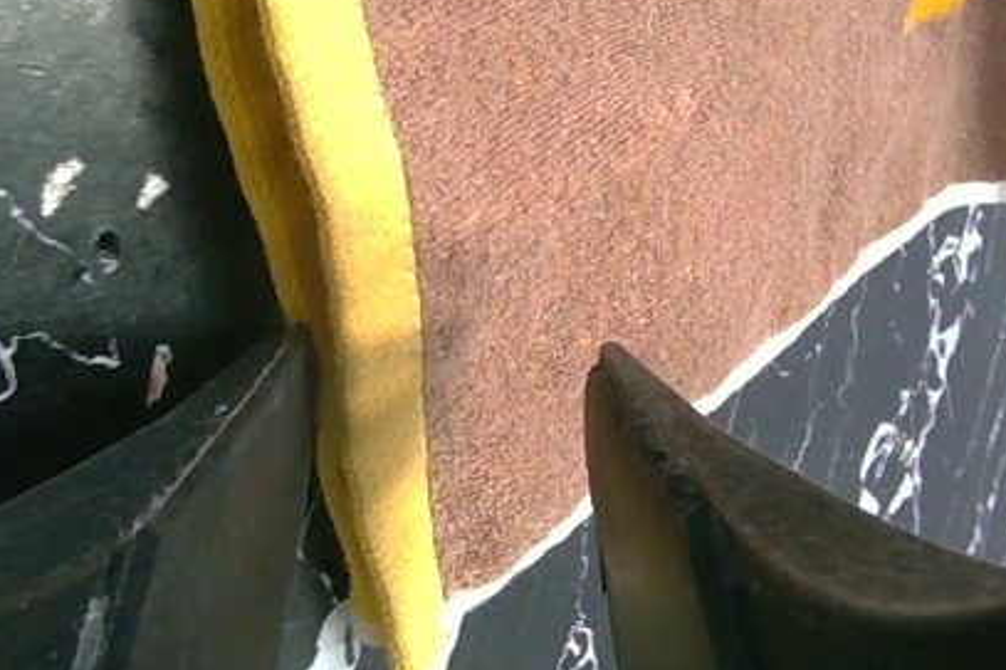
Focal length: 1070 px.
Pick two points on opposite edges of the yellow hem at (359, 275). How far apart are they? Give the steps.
Real size ~ 1.8 cm
Edges: (277, 293), (413, 264)
Size in the image = sqrt((413 - 277)**2 + (293 - 264)**2) = 139 px
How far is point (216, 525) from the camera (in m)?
0.10
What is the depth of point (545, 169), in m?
0.17
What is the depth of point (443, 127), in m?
0.15
